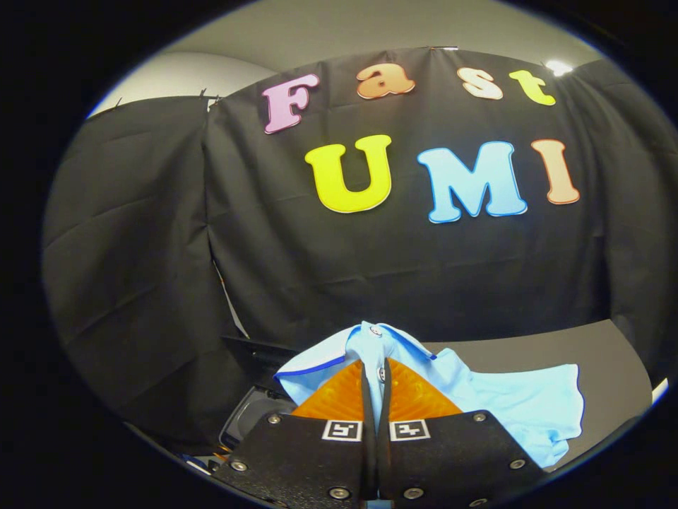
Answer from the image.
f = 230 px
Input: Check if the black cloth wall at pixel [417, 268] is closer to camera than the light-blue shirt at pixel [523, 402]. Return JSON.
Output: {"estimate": false}
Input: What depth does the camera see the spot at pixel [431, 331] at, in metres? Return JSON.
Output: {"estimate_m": 0.838}
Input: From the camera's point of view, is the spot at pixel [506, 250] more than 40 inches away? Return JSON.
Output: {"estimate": false}
